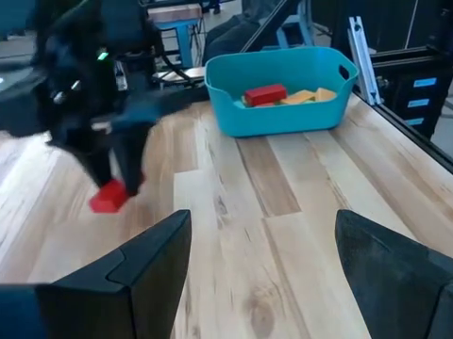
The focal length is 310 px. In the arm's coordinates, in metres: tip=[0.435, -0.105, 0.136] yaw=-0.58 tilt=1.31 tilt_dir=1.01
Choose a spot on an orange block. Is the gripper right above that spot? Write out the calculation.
Orange block: at (305, 94)
Spot straight below the gripper: below the image
Offset right in the image ≈ 0.087 m
Offset up in the image ≈ 0.404 m
Image right, in the arm's axes = (cos(yaw), sin(yaw)) = (cos(-0.58), sin(-0.58)) = (0.836, -0.548)
Image up, in the arm's axes = (-sin(yaw), cos(yaw)) = (0.548, 0.836)
Move = offset right × image right + offset up × image up = 0.087 × (0.836, -0.548) + 0.404 × (0.548, 0.836) = (0.294, 0.290) m
New position = tip + move = (0.435, -0.105) + (0.294, 0.290) = (0.729, 0.185) m
Length of the move = √(0.294² + 0.290²) = 0.413 m
Lined up (within 0.02 m)? 0.413 ≥ 0.02, so no
